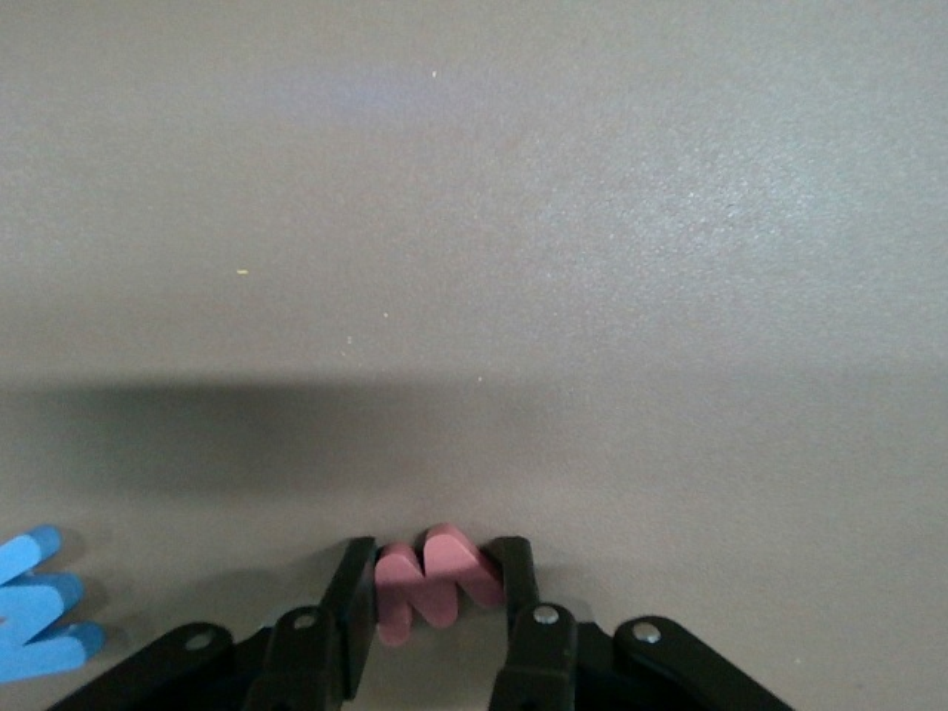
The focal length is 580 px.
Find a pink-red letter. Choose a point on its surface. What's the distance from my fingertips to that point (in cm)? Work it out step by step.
Where the fingertips would meet: pixel (439, 566), depth ≈ 16.4 cm
Pink-red letter: pixel (433, 590), depth ≈ 15.1 cm
Ahead = object depth - fingertip depth = 15.1 - 16.4 = -1.3 cm
Right of the fingertips ≈ -0.1 cm
Down from the fingertips ≈ 0.2 cm
Distance = sqrt(ahead^2 + right^2 + down^2) = sqrt((-1.3)^2 + (-0.1)^2 + 0.2^2) = 1.3 cm
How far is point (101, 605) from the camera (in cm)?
16.0
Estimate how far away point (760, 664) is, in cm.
16.0
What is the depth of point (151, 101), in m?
0.15
